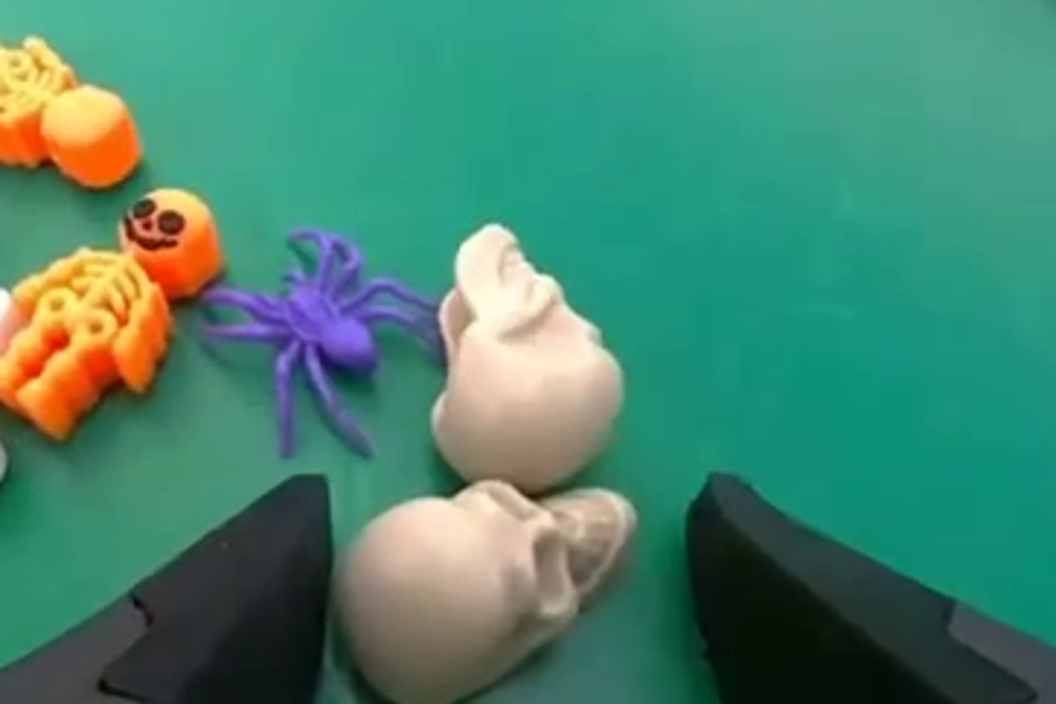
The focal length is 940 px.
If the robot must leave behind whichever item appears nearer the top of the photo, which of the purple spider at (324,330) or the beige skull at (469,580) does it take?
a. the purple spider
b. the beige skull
b
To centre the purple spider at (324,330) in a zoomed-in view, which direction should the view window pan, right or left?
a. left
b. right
a
